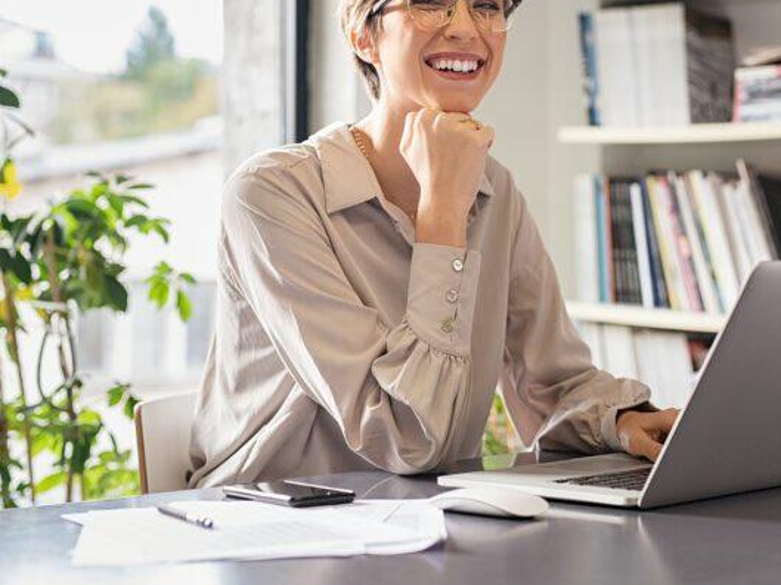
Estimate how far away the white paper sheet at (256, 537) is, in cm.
103.2
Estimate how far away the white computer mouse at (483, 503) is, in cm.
110.5
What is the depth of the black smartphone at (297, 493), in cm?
120.5
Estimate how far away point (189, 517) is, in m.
1.091
